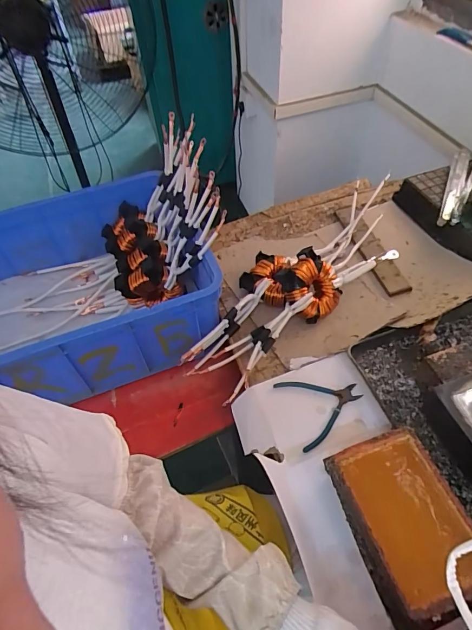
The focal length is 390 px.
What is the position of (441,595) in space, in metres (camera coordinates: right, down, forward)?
(0.238, 0.324, 0.451)

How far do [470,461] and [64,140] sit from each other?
1.65m

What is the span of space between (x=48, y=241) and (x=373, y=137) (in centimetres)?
112.9

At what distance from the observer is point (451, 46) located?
111.9cm

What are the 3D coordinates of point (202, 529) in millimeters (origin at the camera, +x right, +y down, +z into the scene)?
(-36, 229, 417)

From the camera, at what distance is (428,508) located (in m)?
0.51

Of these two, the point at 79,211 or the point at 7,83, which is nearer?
the point at 79,211

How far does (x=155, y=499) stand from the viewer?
1.349ft

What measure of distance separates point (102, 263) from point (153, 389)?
385 millimetres

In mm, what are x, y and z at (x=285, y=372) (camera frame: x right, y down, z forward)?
(92, 107, 727)

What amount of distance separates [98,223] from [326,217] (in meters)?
0.58

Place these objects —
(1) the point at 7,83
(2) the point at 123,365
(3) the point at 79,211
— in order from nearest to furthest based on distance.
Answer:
1. (2) the point at 123,365
2. (3) the point at 79,211
3. (1) the point at 7,83

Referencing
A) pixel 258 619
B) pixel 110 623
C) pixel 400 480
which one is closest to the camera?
pixel 110 623

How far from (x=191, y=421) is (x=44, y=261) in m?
0.59

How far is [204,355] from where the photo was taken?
81.7cm

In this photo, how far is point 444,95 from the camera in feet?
3.96

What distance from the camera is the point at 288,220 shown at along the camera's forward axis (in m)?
1.01

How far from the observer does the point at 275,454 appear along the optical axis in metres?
0.63

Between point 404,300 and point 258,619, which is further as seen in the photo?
point 404,300

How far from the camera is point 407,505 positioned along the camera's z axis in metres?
0.52

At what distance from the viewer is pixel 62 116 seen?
4.797ft

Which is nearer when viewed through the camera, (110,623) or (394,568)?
(110,623)

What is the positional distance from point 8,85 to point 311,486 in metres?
1.58
